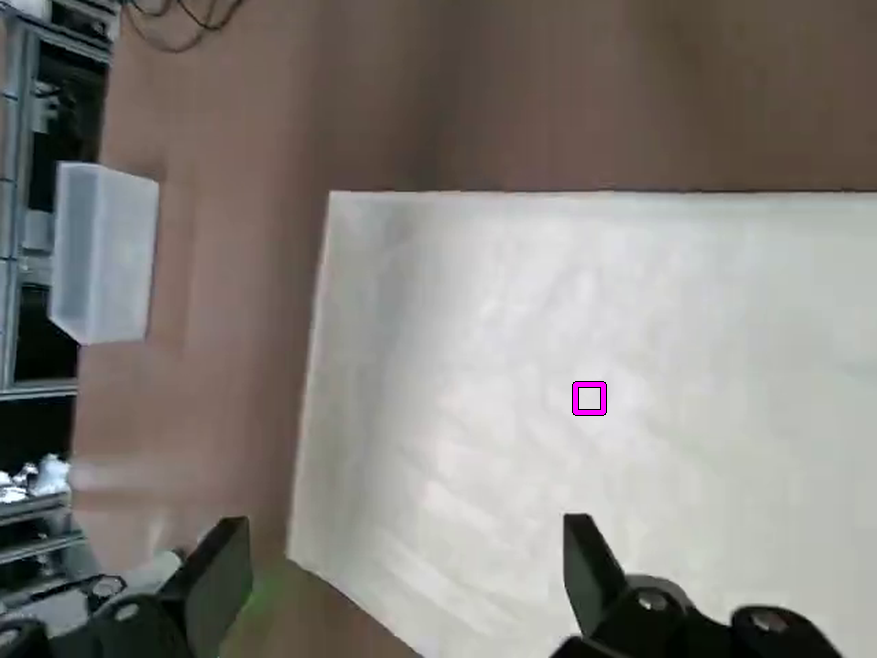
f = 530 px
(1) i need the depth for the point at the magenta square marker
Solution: 41.8 centimeters
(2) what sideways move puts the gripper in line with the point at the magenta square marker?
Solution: right: 12.6 centimeters
